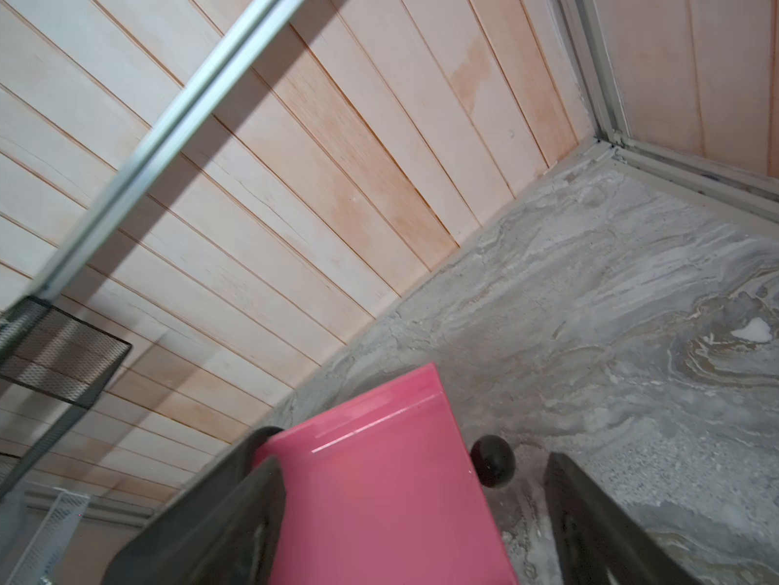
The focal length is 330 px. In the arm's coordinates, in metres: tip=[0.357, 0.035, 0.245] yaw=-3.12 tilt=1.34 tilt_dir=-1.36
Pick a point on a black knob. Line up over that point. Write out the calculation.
Black knob: pixel (491, 454)
Going straight down, the gripper lands at: (637, 582)
Gap right in the picture ≈ -0.041 m
Gap up in the picture ≈ 0.055 m
Picture right, in the arm's axes = (cos(yaw), sin(yaw)) = (cos(-3.12), sin(-3.12)) = (-1.000, -0.022)
Picture up, in the arm's axes = (-sin(yaw), cos(yaw)) = (0.022, -1.000)
Move = gap right × picture right + gap up × picture up = -0.041 × (-1.000, -0.022) + 0.055 × (0.022, -1.000) = (0.042, -0.054) m
New position = tip + move = (0.357, 0.035) + (0.042, -0.054) = (0.399, -0.019) m
Distance to move = √(0.042² + (-0.054)²) = 0.068 m
Lined up to begin with (within 0.02 m)? 0.068 ≥ 0.02, so no
